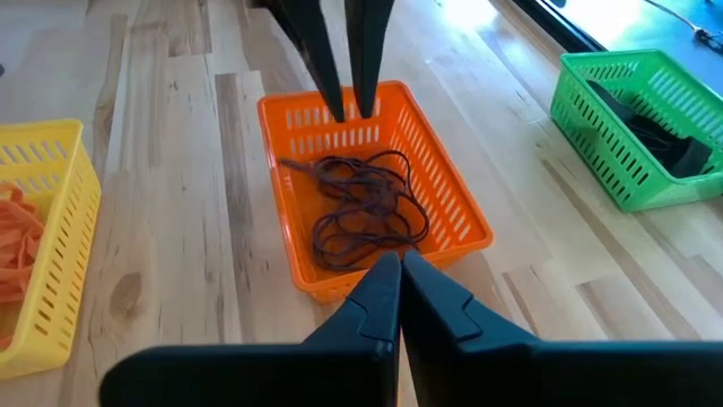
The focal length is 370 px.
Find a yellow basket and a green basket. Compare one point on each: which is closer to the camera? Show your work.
Yellow basket: pixel (46, 165), depth: about 24.4 cm
Green basket: pixel (644, 78), depth: about 35.5 cm
Compare the depths: 24.4 < 35.5
Closer: yellow basket
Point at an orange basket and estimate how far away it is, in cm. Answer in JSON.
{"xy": [305, 136], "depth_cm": 28.7}
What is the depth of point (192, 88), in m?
0.348
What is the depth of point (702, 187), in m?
0.268
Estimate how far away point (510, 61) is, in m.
0.419
